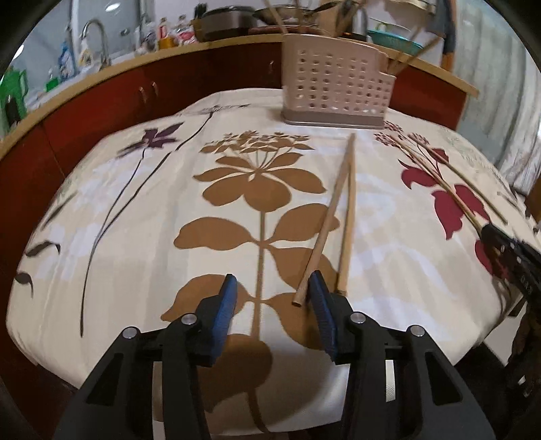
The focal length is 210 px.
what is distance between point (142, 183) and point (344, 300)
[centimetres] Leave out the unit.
23.4
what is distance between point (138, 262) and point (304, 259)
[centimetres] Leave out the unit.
12.8
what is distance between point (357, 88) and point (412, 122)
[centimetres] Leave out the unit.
25.5
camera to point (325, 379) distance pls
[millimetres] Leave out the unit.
89
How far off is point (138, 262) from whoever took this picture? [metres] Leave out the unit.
0.138
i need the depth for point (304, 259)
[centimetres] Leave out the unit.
14.2
